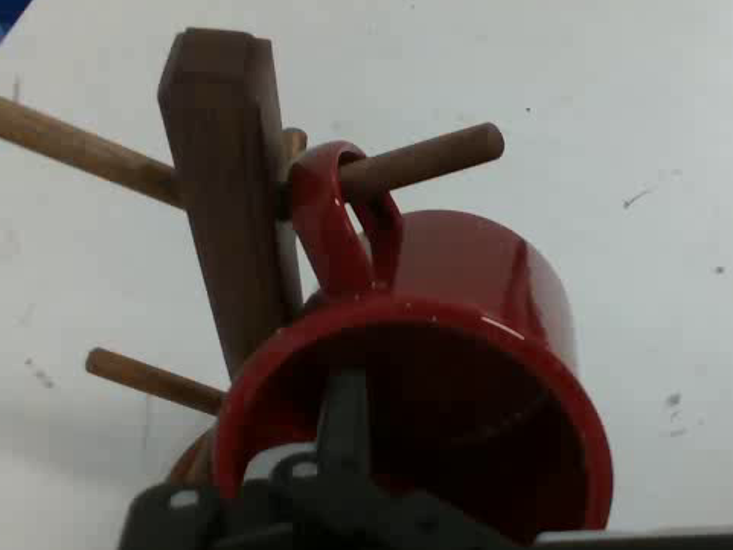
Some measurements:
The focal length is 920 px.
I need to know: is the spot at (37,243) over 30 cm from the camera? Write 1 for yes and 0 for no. 1
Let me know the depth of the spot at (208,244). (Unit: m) 0.262 m.
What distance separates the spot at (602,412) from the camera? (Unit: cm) 51.6 cm.
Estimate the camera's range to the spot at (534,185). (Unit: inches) 24.4 in.
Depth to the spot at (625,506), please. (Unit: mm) 481 mm.
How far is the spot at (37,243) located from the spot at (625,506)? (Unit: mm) 377 mm.
